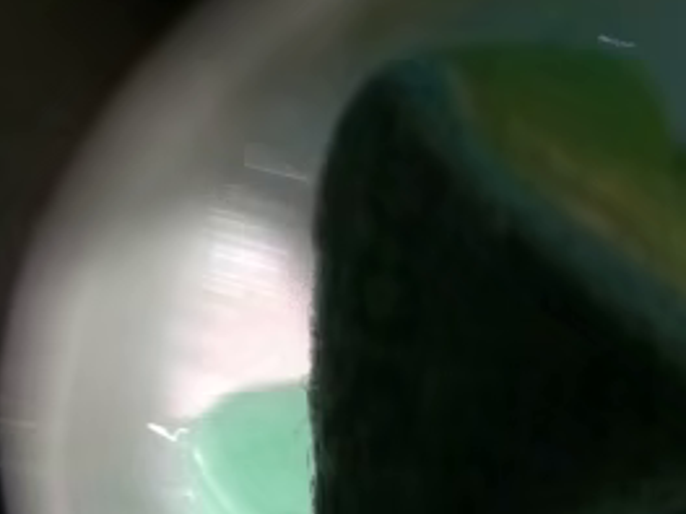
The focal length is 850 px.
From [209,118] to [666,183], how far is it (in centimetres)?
4.9

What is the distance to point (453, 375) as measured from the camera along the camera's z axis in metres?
0.085

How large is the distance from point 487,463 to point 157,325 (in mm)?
49

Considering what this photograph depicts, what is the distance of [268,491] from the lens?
0.120 m

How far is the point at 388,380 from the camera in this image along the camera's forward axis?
0.288 ft

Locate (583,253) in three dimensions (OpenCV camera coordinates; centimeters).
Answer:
(2.4, 0.0, 8.2)

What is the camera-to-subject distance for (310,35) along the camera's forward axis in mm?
86

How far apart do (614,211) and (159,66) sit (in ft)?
0.171

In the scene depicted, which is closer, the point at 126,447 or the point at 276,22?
the point at 276,22

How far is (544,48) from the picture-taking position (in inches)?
3.20

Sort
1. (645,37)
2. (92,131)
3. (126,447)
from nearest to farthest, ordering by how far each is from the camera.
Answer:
1. (645,37)
2. (92,131)
3. (126,447)

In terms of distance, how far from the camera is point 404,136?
0.279 ft

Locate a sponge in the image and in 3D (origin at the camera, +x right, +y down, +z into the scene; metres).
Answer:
(578, 408), at (0.023, 0.015, 0.083)

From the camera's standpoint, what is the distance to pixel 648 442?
0.083 m

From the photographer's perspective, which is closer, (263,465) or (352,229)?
(352,229)

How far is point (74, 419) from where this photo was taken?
0.125m

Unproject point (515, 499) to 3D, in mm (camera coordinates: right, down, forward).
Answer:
(18, 25, 86)

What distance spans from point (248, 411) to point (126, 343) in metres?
0.019
